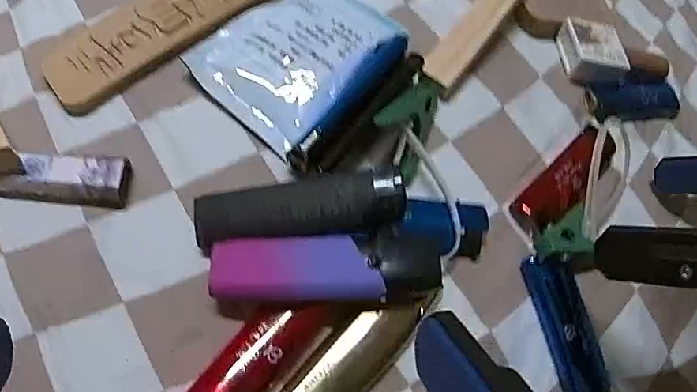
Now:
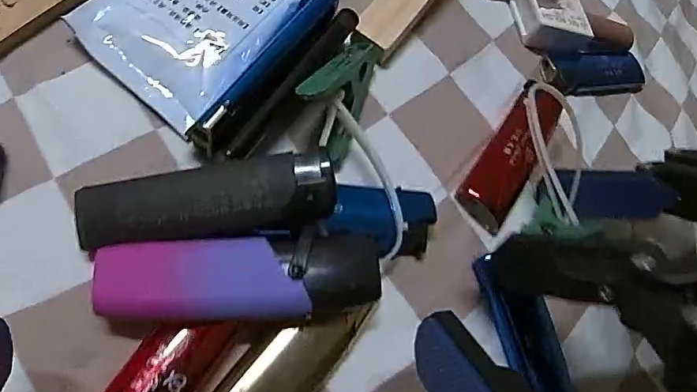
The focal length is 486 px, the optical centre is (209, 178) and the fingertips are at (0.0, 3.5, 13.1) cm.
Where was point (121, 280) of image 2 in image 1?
[233, 268]
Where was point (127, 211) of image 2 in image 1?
[236, 215]
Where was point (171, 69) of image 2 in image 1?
[272, 103]
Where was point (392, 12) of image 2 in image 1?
[453, 54]
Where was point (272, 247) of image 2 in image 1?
[355, 244]
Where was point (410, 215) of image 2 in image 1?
[467, 224]
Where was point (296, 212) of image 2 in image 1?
[374, 217]
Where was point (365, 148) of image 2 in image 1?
[430, 168]
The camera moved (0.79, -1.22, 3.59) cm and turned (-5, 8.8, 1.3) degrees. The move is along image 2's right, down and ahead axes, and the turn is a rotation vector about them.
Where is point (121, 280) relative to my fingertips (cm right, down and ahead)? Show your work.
In image 1: (233, 268)
Lens distortion: small
With the camera's turn undone = (233, 268) rotated by (5, -8.8, -1.3) degrees = (160, 225)
Shift in y = 225 - 280 = -55 px
Pixels from centre = 225 - 178 = 47 px
Depth = (focal length × move down - pixels from centre × move ahead) / shift = (486 × (-1.22) - 47 × 3.59) / (-55) = (-592.92 - 168.73) / (-55) = -761.65 / (-55) = 13.8 cm
Right of the camera = (x - centre x) × depth / focal length = (121 - 209) × 13.8 / 486 = -2.5 cm
Down from the camera = (y - centre y) × depth / focal length = (280 - 178) × 13.8 / 486 = 2.9 cm
From the fingertips = (right, down, depth) - fingertips = (-2.5, 2.9, 13.8) - (0.0, 3.5, 13.1) = (-2.5, -0.6, 0.7) cm
Would closing now pinch that exact spot? maybe
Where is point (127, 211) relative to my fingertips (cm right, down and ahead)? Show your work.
In image 1: (236, 215)
Lens distortion: small
With the camera's turn undone = (236, 215) rotated by (5, -8.8, -1.3) degrees = (162, 173)
Shift in y = 173 - 211 = -38 px
Pixels from centre = 173 - 178 = -5 px
Depth = (focal length × move down - pixels from centre × move ahead) / shift = (486 × (-1.22) - (-5) × 3.59) / (-38) = (-592.92 - (-17.95)) / (-38) = -574.97 / (-38) = 15.1 cm
Right of the camera = (x - centre x) × depth / focal length = (127 - 209) × 15.1 / 486 = -2.5 cm
Down from the camera = (y - centre y) × depth / focal length = (211 - 178) × 15.1 / 486 = 1.0 cm
From the fingertips = (right, down, depth) - fingertips = (-2.5, 1.0, 15.1) - (0.0, 3.5, 13.1) = (-2.5, -2.5, 2.0) cm
Would closing now pinch that exact spot? no
